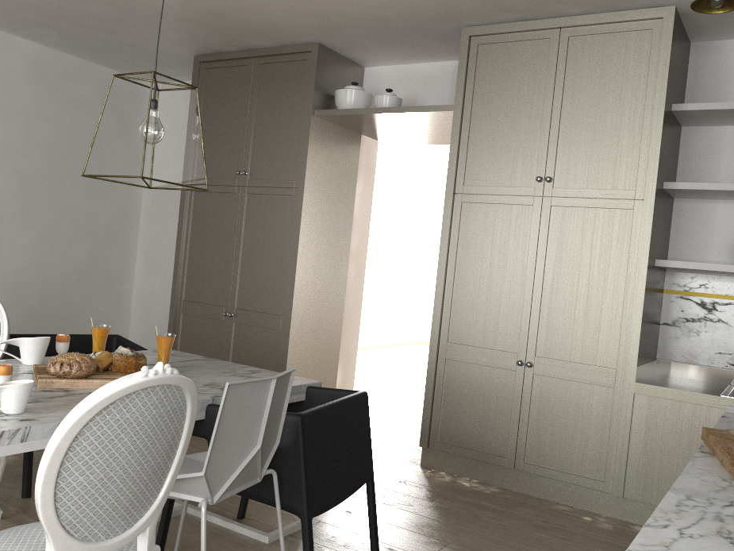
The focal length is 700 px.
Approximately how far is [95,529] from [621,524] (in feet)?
8.49

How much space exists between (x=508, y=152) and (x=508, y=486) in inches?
67.1

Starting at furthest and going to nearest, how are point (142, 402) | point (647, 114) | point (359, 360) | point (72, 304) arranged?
point (359, 360), point (72, 304), point (647, 114), point (142, 402)

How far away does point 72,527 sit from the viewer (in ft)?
4.39

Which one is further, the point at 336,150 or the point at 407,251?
the point at 407,251

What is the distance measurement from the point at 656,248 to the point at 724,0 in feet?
3.65

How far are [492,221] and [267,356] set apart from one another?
1.67m

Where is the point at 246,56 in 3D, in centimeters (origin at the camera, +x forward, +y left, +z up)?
(456, 78, 142)

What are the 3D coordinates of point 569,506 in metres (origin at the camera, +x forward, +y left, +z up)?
(3.42, -0.98, -1.11)

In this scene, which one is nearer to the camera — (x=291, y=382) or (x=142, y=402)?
(x=142, y=402)

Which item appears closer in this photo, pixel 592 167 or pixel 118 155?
pixel 592 167

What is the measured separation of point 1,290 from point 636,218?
4.11 metres

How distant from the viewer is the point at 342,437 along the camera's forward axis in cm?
239

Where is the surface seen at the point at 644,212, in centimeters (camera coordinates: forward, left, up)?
(326, -127, 29)

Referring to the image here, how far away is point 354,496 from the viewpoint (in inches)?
127

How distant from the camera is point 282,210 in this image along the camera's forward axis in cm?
439

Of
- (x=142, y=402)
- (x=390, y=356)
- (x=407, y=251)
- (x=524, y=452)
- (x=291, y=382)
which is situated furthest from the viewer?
(x=407, y=251)

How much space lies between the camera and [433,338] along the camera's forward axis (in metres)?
3.78

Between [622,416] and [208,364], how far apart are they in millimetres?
1894

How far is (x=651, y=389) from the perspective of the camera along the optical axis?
321cm

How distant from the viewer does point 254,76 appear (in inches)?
179

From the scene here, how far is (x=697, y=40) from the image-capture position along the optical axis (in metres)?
3.65

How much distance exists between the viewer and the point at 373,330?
9.24m
